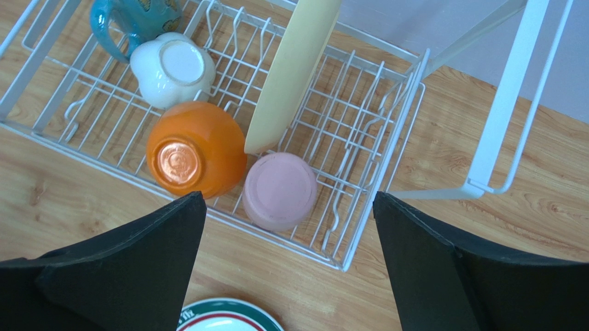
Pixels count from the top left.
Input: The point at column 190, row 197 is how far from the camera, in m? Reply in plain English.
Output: The camera sees the point at column 190, row 197 at a depth of 0.132 metres.
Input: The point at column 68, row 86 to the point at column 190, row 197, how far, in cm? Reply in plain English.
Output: From the point at column 68, row 86 to the point at column 190, row 197 it is 37.0 centimetres.
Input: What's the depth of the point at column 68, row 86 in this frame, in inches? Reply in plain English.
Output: The point at column 68, row 86 appears at a camera distance of 15.1 inches.
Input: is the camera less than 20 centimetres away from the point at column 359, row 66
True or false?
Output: False
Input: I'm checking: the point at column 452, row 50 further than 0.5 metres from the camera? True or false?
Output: False
